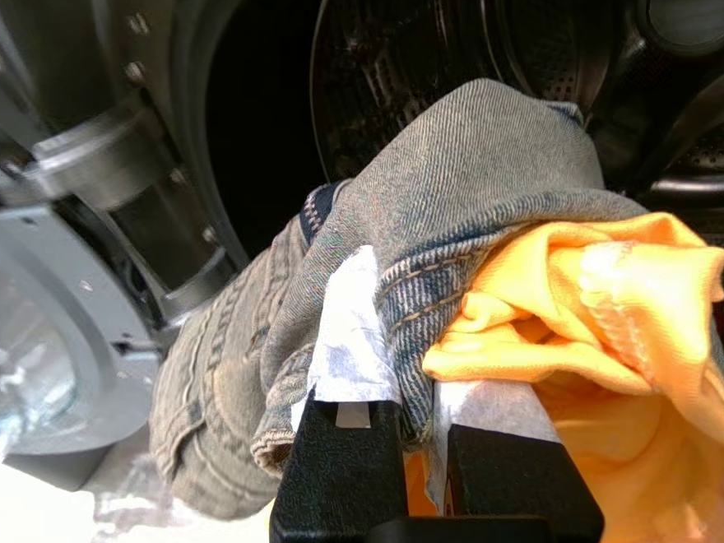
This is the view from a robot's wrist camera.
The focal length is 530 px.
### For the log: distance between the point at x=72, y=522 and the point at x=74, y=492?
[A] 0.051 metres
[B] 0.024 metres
A

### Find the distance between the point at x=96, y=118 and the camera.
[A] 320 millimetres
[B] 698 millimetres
A

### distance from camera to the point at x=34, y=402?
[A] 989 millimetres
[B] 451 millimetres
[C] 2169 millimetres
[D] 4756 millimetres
B

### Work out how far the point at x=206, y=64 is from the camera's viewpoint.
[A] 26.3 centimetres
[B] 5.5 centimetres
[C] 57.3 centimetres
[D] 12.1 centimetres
A

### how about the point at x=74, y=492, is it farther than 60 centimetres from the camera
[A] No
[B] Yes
B

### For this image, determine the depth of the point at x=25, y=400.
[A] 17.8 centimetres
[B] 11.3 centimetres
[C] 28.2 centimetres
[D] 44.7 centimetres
D

